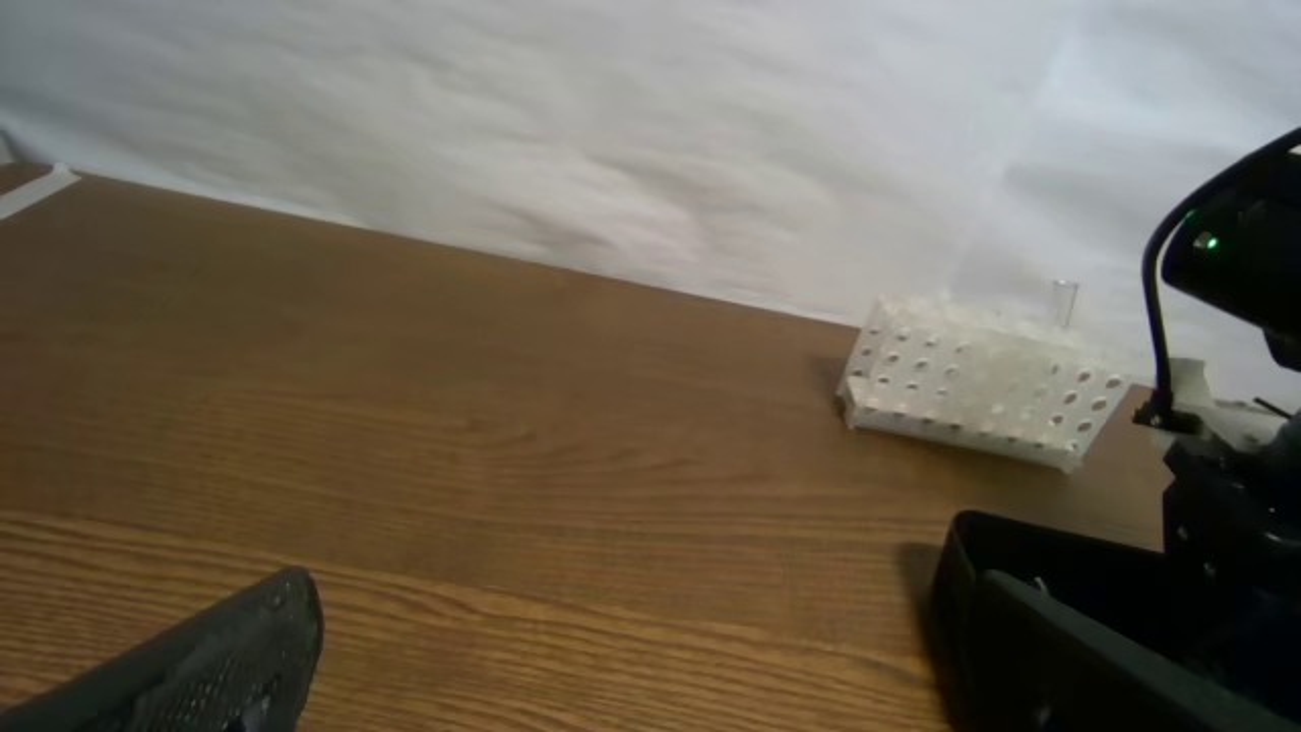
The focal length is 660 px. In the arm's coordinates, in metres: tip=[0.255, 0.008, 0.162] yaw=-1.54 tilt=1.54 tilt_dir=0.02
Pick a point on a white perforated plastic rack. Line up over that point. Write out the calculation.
White perforated plastic rack: at (968, 379)
Going straight down, the gripper lands: below the picture
Offset right in the picture ≈ 0.239 m
Offset up in the picture ≈ 0.347 m
Picture right, in the arm's axes = (cos(yaw), sin(yaw)) = (cos(-1.54), sin(-1.54)) = (0.031, -1.000)
Picture up, in the arm's axes = (-sin(yaw), cos(yaw)) = (1.000, 0.031)
Move = offset right × picture right + offset up × picture up = 0.239 × (0.031, -1.000) + 0.347 × (1.000, 0.031) = (0.354, -0.228) m
Goal = tip + move = (0.255, 0.008) + (0.354, -0.228) = (0.609, -0.220) m
Distance to move = √(0.354² + (-0.228)²) = 0.421 m
Lined up before moving (within 0.02 m)? 0.421 ≥ 0.02, so no
